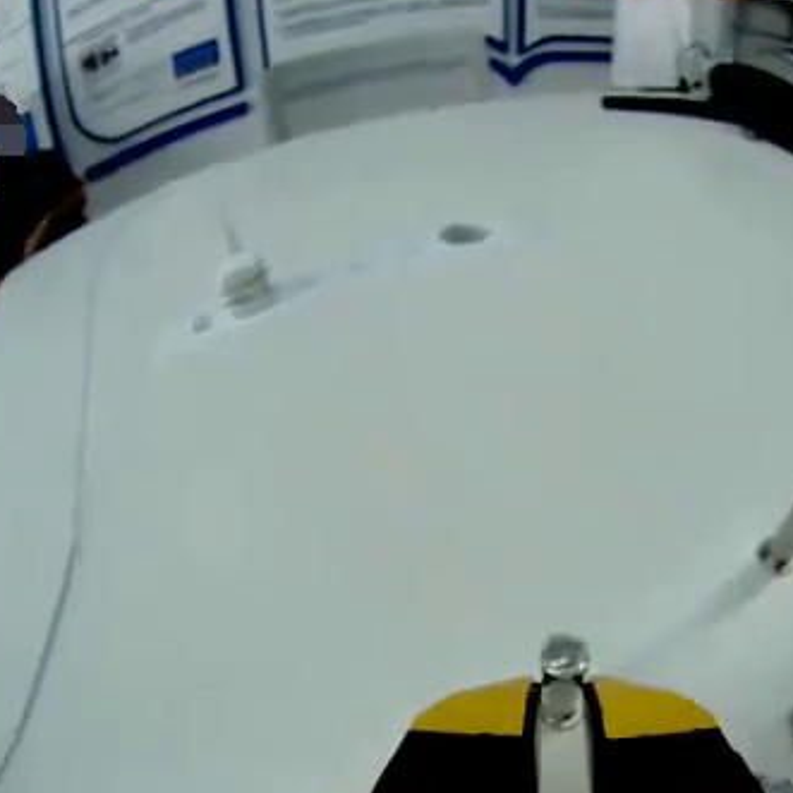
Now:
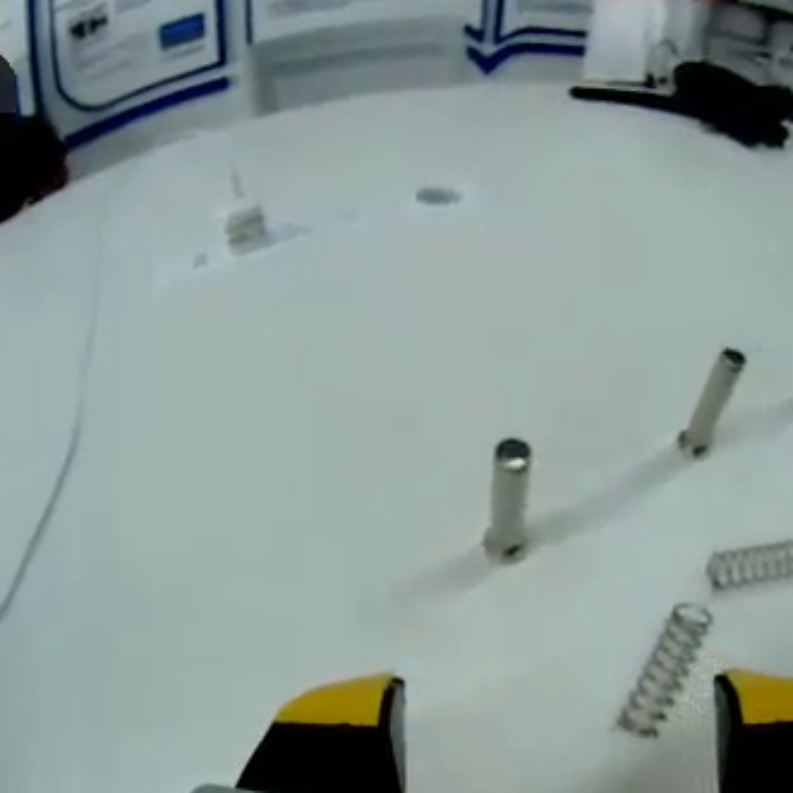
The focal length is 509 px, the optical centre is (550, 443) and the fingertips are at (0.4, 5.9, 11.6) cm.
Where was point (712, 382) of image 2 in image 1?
out of view
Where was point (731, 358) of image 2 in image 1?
out of view
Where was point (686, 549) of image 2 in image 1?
[764, 699]
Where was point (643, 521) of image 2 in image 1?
[717, 664]
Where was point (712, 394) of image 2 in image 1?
out of view
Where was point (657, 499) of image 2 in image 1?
[732, 628]
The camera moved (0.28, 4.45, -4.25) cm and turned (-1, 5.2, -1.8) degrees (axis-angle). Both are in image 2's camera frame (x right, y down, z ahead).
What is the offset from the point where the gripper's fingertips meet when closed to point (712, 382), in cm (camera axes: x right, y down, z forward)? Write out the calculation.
Same point in image 1: out of view, so can't triangulate
Depth ≈ 20.7 cm
Right of the camera ≈ 6.9 cm
Down from the camera ≈ -2.6 cm
Offset = (right, down, depth) - fingertips = (6.9, -2.6, 20.7) - (0.4, 5.9, 11.6) = (6.5, -8.5, 9.1) cm
If I closed now, would that point be between the fingertips? no
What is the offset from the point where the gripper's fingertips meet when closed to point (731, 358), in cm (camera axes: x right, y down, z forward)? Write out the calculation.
Same point in image 1: out of view, so can't triangulate
Depth ≈ 20.1 cm
Right of the camera ≈ 7.6 cm
Down from the camera ≈ -3.6 cm
Offset = (right, down, depth) - fingertips = (7.6, -3.6, 20.1) - (0.4, 5.9, 11.6) = (7.2, -9.5, 8.5) cm
If I closed now, would that point be between the fingertips? no
